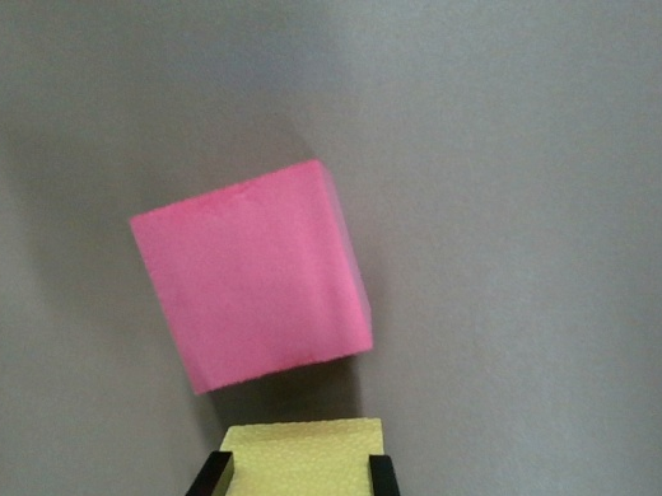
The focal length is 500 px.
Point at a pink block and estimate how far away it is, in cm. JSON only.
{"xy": [252, 266], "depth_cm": 14.9}
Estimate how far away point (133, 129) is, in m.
0.20
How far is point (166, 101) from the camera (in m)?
0.20
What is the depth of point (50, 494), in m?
0.24
